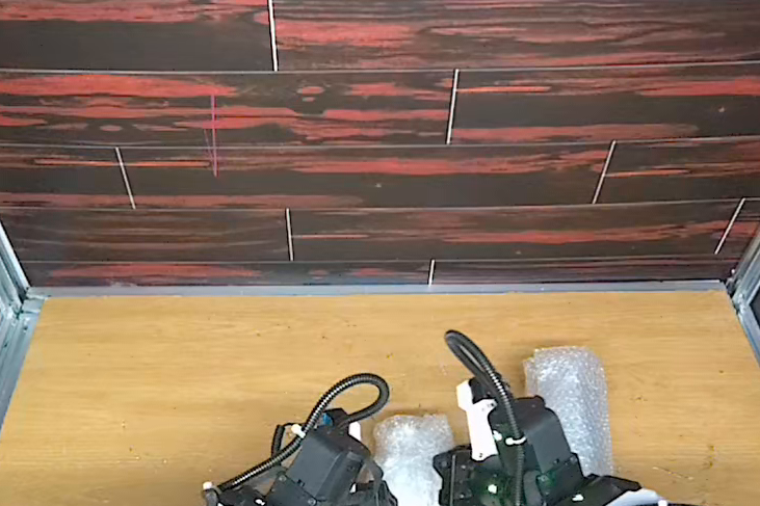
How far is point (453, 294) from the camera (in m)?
1.23
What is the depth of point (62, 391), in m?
1.10
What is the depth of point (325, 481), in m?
0.69
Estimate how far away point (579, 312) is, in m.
1.20
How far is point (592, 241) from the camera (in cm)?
118.1
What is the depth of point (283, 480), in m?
0.70
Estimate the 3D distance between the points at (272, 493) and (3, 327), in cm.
74.3
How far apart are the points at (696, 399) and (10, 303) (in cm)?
107.1
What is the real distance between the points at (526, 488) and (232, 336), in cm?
59.3
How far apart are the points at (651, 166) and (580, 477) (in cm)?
56.5
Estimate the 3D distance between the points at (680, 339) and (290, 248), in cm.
61.3
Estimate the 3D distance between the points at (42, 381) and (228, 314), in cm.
29.4
